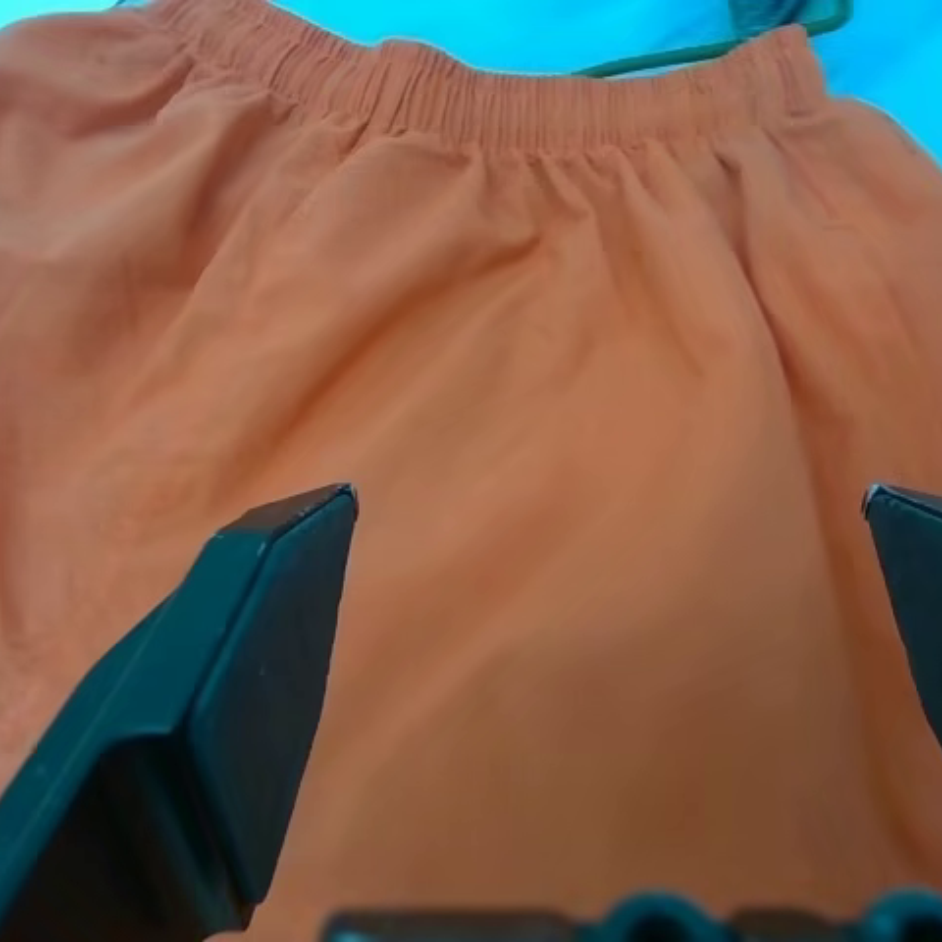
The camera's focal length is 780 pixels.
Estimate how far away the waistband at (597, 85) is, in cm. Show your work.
Real size ≈ 18.5 cm
Opposite edges: (220, 67), (823, 96)
Apparent size = √((823 - 220)² + (96 - 67)²) = 604 px
Depth = focal length × real size / apparent size = 780 × 18.5 / 604 = 23.9 cm
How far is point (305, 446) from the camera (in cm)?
18.7
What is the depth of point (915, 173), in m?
0.20
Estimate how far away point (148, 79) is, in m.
0.24
